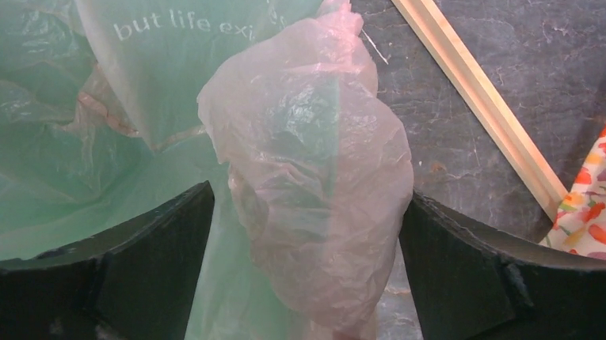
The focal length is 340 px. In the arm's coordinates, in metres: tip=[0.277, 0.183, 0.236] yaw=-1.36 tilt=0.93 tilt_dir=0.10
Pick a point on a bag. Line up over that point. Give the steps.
Bag: at (224, 35)
Going straight down, the gripper lands at: (302, 189)
Error right in the picture ≈ -0.037 m
Error up in the picture ≈ 0.079 m
Picture right, in the arm's axes = (cos(yaw), sin(yaw)) = (cos(-1.36), sin(-1.36)) = (0.209, -0.978)
Picture up, in the arm's axes = (-sin(yaw), cos(yaw)) = (0.978, 0.209)
Move = error right × picture right + error up × picture up = -0.037 × (0.209, -0.978) + 0.079 × (0.978, 0.209) = (0.070, 0.053) m
Target = tip + move = (0.277, 0.183) + (0.070, 0.053) = (0.347, 0.236) m
Distance to move = √(0.070² + 0.053²) = 0.088 m
Lined up already (within 0.02 m)? 0.088 ≥ 0.02, so no
